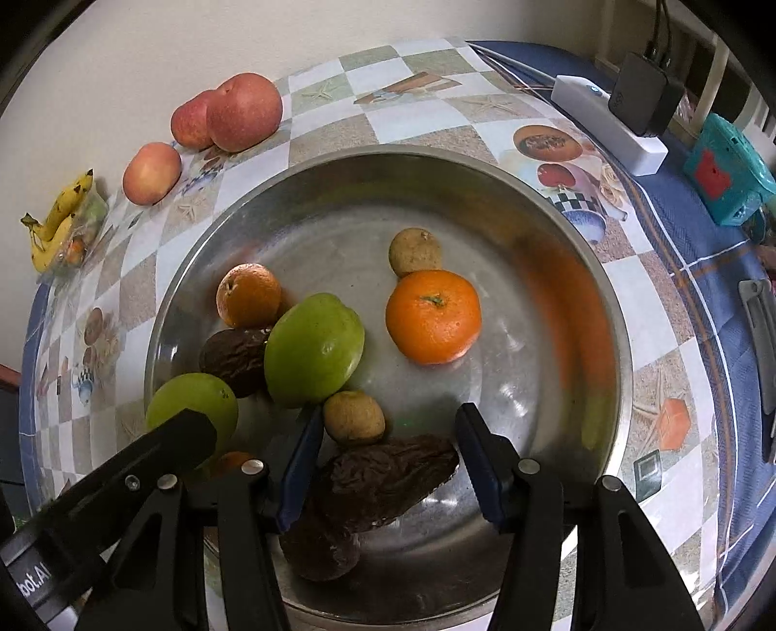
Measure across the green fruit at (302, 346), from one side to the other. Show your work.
True span: about 3.6 cm
Edge pixels: (275, 325), (345, 381)
Apparent span = sqrt((345 - 275)^2 + (381 - 325)^2) = 90 px
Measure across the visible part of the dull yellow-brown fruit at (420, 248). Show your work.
True span: about 2.3 cm
Edge pixels: (388, 256), (439, 244)
Apparent span = sqrt((439 - 388)^2 + (256 - 244)^2) = 52 px
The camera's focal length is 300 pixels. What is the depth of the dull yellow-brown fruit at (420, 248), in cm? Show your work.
Depth = focal length * true span / apparent span = 300 * 2.3 / 52 = 13.3 cm
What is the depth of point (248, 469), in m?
0.07
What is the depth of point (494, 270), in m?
0.13
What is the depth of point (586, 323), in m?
0.10
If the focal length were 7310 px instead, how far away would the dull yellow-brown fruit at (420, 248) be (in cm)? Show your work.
Depth = focal length * true span / apparent span = 7310 * 2.3 / 52 = 323.3 cm
